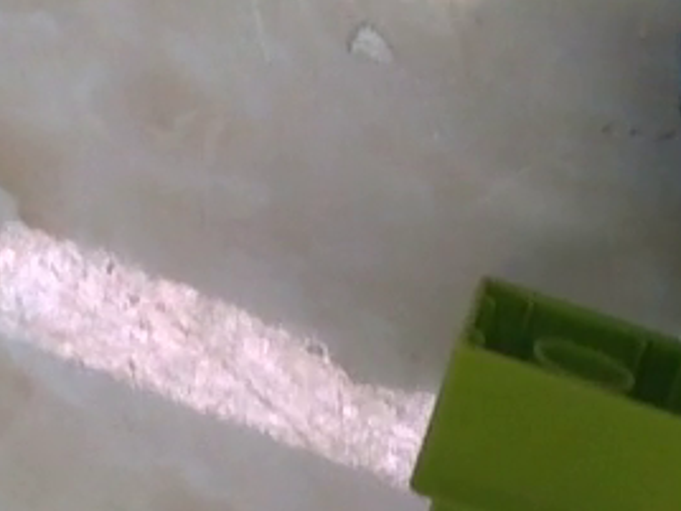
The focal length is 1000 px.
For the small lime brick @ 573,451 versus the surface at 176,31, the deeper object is the surface at 176,31.
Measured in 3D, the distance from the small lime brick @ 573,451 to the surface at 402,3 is 6.4 cm.
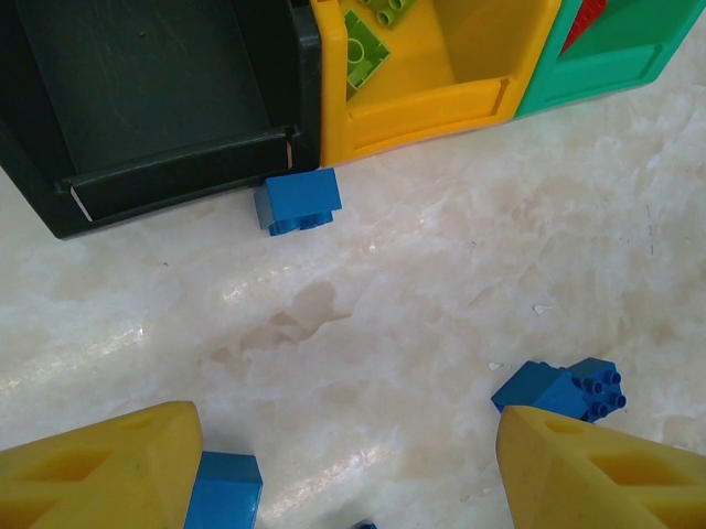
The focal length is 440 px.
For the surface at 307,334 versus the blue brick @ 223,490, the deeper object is the surface at 307,334.
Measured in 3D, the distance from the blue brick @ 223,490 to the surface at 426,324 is 14.3 cm.
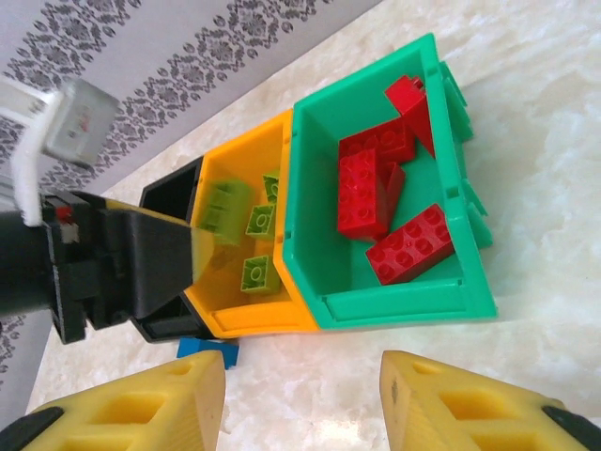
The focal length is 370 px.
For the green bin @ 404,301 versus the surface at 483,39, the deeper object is the surface at 483,39.
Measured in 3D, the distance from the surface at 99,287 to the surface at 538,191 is 27.0 cm.
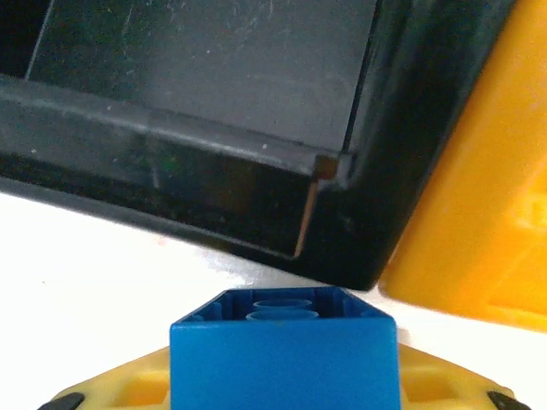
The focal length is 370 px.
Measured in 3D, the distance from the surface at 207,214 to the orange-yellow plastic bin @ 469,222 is 4.2 cm.
